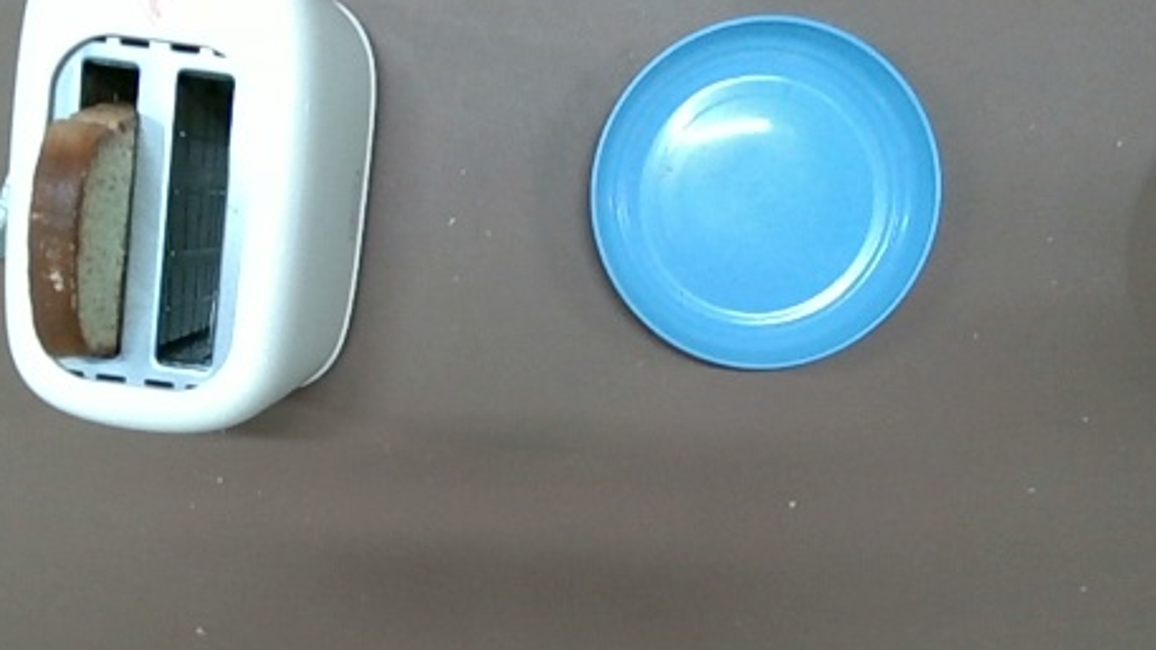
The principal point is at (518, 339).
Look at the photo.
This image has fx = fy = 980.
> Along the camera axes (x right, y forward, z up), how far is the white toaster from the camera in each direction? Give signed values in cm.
(-10.2, 42.3, 6.8)
